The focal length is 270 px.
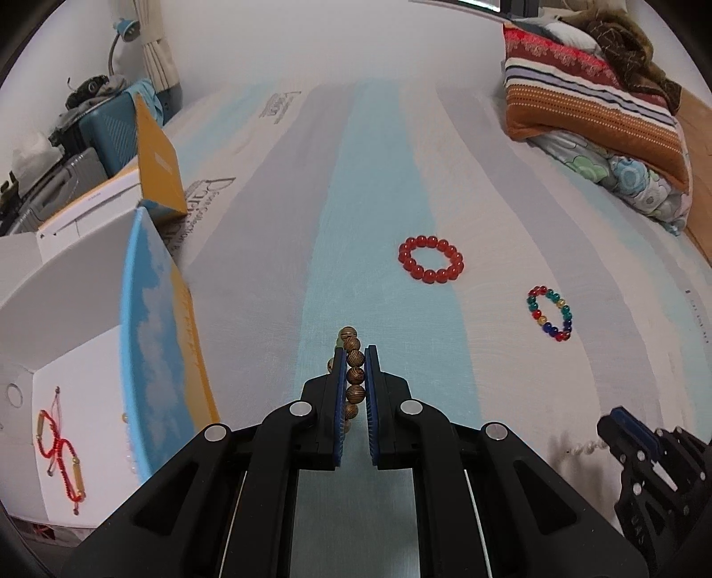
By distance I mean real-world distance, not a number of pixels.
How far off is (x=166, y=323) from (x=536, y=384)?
0.309 metres

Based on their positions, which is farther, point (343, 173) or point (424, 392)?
point (343, 173)

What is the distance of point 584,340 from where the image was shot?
0.721 feet

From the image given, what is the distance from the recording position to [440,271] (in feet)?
0.901

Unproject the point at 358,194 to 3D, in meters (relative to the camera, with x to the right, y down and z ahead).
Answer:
(0.007, -0.141, 0.380)

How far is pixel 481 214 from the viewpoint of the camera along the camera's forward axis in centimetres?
36.0

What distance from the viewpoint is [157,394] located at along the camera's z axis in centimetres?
10.8

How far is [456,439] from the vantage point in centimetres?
6.2

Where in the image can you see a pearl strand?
(584, 448)

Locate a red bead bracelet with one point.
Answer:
[430, 260]

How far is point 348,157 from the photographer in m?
0.466

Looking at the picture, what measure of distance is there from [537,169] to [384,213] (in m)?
0.473

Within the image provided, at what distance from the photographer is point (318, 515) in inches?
5.60

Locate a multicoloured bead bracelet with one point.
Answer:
(550, 312)

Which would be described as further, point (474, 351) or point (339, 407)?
point (474, 351)

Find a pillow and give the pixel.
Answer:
[592, 98]

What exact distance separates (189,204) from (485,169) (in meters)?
0.557

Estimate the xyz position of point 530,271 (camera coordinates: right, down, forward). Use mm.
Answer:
(216, -25, 284)

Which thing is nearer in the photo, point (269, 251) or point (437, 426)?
point (437, 426)

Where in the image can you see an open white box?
(80, 356)

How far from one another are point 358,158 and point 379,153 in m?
0.048

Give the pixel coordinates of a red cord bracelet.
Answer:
(60, 449)

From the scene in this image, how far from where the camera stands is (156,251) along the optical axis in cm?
18.4
